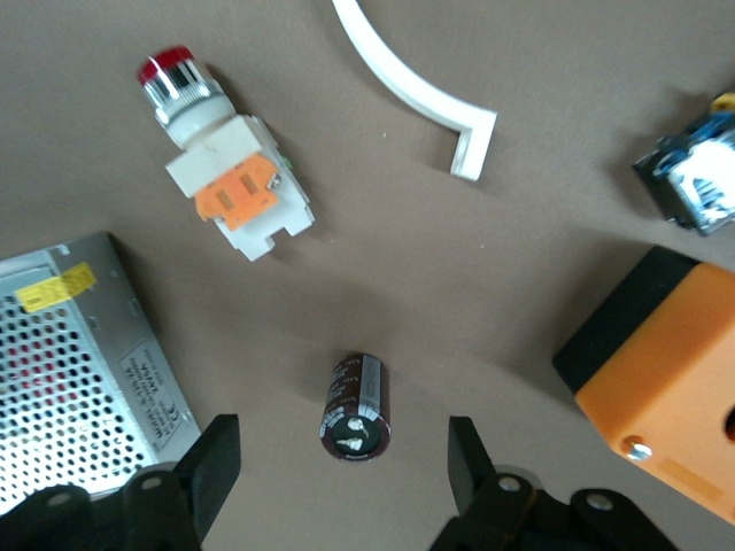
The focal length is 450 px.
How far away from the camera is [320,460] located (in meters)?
0.245

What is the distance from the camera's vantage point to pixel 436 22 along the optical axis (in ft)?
0.575

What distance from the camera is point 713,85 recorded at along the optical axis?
180 mm

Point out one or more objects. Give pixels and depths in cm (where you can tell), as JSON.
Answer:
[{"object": "capacitor", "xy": [356, 406], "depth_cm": 18.1}, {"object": "silver mesh box", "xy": [68, 369]}]

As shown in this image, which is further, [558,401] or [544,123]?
[558,401]

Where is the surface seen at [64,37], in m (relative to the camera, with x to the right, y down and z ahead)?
(-0.126, -0.100, 0.181)

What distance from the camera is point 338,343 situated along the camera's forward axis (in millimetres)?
222

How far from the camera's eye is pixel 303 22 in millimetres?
177

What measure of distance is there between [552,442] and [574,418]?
0.018 meters

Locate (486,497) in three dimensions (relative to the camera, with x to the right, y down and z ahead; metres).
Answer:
(0.027, 0.052, 0.105)

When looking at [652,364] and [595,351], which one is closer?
[652,364]

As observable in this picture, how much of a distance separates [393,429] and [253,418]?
75mm

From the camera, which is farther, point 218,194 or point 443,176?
point 443,176

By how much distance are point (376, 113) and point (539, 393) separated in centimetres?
15.9

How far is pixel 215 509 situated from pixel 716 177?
0.699 feet

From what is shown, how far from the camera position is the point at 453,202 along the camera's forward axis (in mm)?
198

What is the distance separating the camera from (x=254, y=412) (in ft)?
0.774

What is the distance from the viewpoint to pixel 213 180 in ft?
0.553
